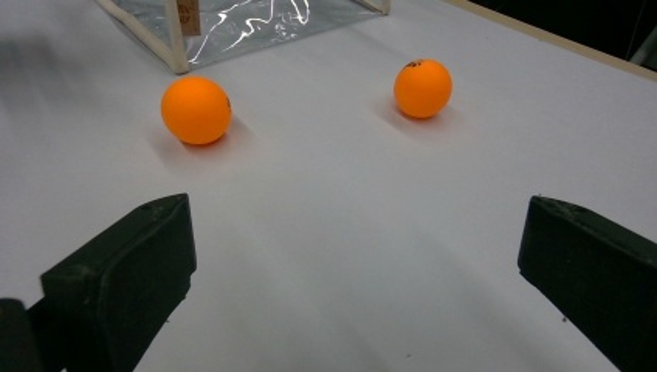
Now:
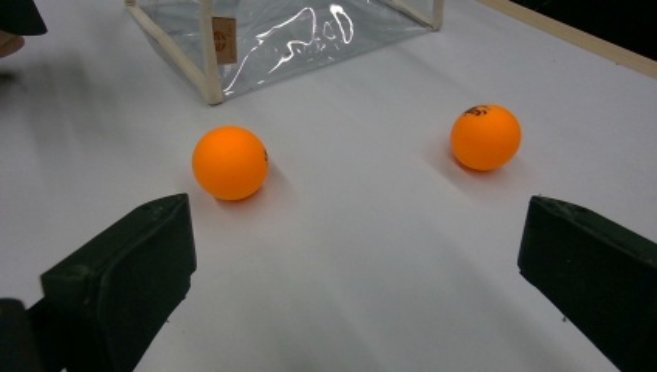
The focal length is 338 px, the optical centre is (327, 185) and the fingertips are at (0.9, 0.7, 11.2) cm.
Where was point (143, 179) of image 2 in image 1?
[115, 133]
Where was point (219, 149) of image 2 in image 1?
[185, 96]
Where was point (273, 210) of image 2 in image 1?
[238, 152]
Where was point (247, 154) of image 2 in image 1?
[211, 101]
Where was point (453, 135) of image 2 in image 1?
[395, 89]
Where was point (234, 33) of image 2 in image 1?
[197, 7]
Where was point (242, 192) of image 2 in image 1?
[208, 137]
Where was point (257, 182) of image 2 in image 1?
[222, 128]
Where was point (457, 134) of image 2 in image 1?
[399, 86]
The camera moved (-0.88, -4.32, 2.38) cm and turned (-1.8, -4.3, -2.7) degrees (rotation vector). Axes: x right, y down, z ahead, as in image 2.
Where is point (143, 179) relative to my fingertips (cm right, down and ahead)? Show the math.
Match in image 1: (115, 133)
Lens distortion: small
With the camera's turn undone = (115, 133) rotated by (1.8, 4.3, 2.7) degrees = (151, 116)
Shift in y = 116 - 179 = -63 px
Pixels from centre = 116 - 185 = -69 px
Depth = (focal length * move down - pixels from centre * move ahead) / shift = (338 * (-4.32) - (-69) * 2.38) / (-63) = (-1460.16 - (-164.22)) / (-63) = -1295.94 / (-63) = 20.6 cm
Right of the camera = (x - centre x) * depth / focal length = (143 - 327) * 20.6 / 338 = -11.2 cm
Down from the camera = (y - centre y) * depth / focal length = (179 - 185) * 20.6 / 338 = -0.4 cm
Offset = (right, down, depth) - fingertips = (-11.2, -0.4, 20.6) - (0.9, 0.7, 11.2) = (-12.1, -1.1, 9.4) cm
Between the fingers? no
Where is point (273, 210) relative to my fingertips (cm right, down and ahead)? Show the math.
Match in image 1: (238, 152)
Lens distortion: small
With the camera's turn undone = (238, 152) rotated by (1.8, 4.3, 2.7) degrees = (266, 138)
Shift in y = 138 - 210 = -72 px
Pixels from centre = 138 - 185 = -47 px
Depth = (focal length * move down - pixels from centre * move ahead) / shift = (338 * (-4.32) - (-47) * 2.38) / (-72) = (-1460.16 - (-111.86)) / (-72) = -1348.3 / (-72) = 18.7 cm
Right of the camera = (x - centre x) * depth / focal length = (273 - 327) * 18.7 / 338 = -3.0 cm
Down from the camera = (y - centre y) * depth / focal length = (210 - 185) * 18.7 / 338 = 1.4 cm
Offset = (right, down, depth) - fingertips = (-3.0, 1.4, 18.7) - (0.9, 0.7, 11.2) = (-3.9, 0.7, 7.5) cm
Between the fingers? no
